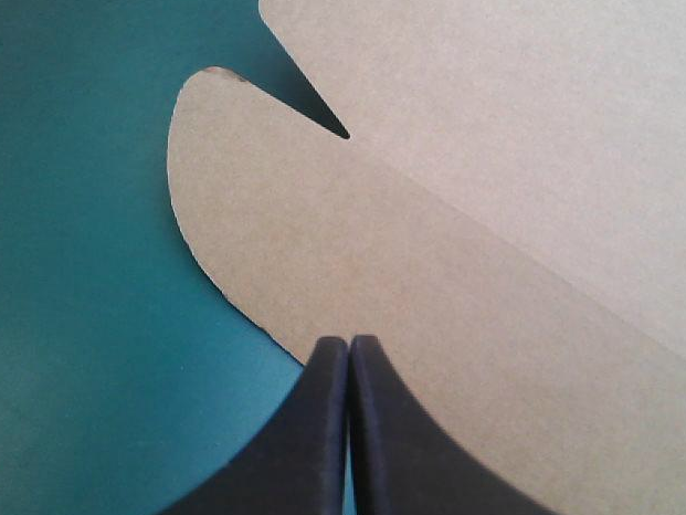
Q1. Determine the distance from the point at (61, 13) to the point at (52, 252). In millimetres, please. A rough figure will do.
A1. 173

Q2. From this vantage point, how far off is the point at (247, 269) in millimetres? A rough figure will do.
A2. 274

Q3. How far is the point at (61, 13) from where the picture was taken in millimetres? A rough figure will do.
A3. 346

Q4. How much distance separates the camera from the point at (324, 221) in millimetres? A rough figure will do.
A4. 272

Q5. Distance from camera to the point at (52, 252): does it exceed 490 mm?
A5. no

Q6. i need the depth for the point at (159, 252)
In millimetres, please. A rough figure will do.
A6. 277

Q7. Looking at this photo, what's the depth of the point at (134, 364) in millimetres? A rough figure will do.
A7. 252

